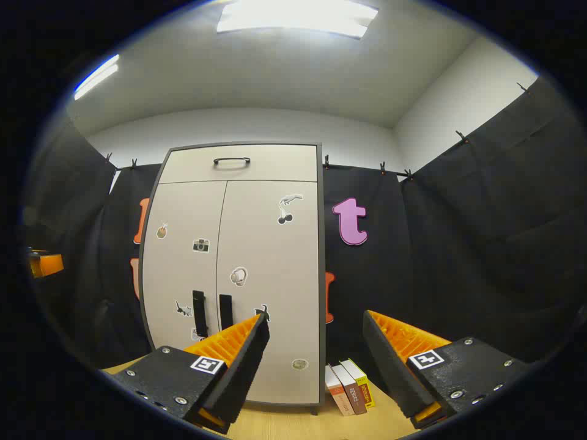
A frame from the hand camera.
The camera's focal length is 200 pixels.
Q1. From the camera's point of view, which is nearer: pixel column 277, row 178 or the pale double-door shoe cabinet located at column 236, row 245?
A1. pale double-door shoe cabinet located at column 236, row 245

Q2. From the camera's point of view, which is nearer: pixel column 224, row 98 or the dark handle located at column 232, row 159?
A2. dark handle located at column 232, row 159

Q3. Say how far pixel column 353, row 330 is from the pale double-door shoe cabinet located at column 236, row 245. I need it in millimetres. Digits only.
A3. 785

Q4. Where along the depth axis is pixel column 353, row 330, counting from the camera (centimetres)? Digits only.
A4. 82

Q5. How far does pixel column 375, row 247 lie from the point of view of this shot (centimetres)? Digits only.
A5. 100

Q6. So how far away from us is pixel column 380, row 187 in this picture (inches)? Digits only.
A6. 46

